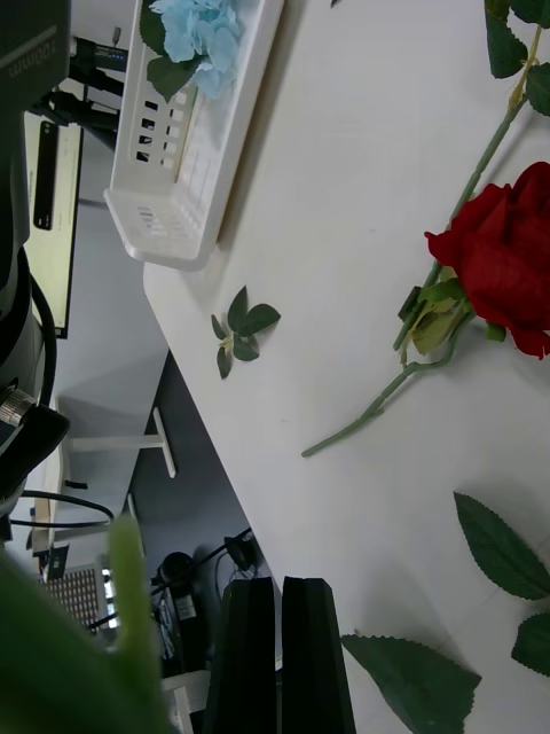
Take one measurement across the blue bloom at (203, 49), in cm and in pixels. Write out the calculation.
True size ≈ 9.1 cm
Endpoints: (165, 49), (237, 49)
Apparent size = 237 − 165 = 72 px
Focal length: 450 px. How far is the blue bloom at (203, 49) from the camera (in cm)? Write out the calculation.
Depth = focal length × true size / apparent size = 450 × 9.1 / 72 = 56.9 cm
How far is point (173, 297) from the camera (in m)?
0.81
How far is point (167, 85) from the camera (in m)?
0.57
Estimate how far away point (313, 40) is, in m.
0.45
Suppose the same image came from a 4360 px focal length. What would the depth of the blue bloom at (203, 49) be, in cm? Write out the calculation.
Depth = focal length × true size / apparent size = 4360 × 9.1 / 72 = 551.1 cm
